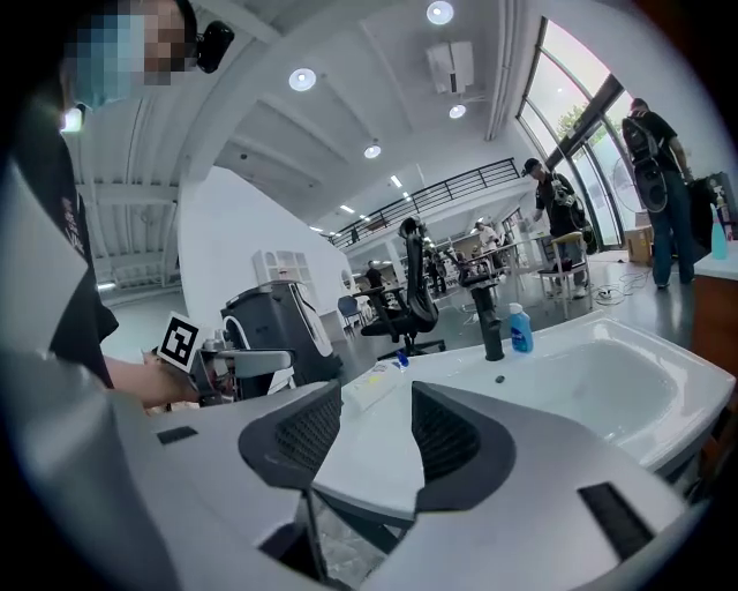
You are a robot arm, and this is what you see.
closest to lens, point (299, 350) or point (231, 369) - point (231, 369)
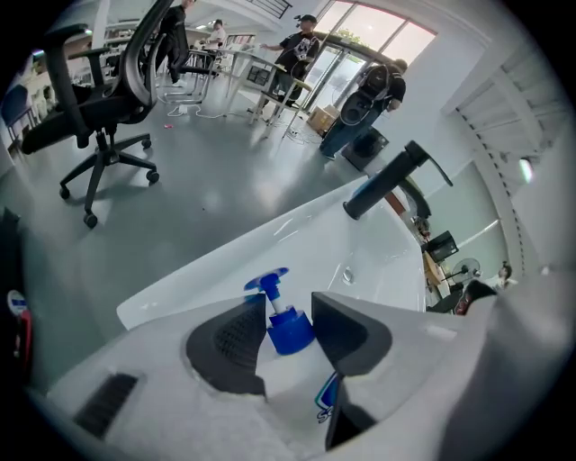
closest to lens, point (275, 124) or point (298, 180) - point (298, 180)
